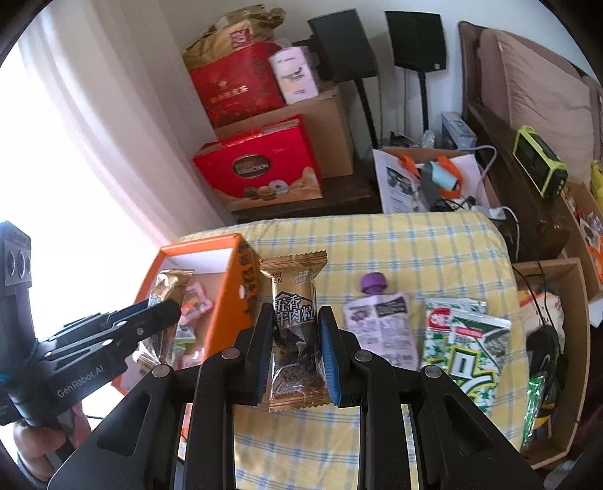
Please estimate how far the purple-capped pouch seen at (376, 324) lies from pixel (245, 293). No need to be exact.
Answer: ~16 cm
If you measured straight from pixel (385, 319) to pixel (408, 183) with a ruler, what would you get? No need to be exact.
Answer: ~49 cm
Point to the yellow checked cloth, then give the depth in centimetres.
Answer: (414, 245), 28 cm
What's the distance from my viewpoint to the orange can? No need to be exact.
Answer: No orange can visible
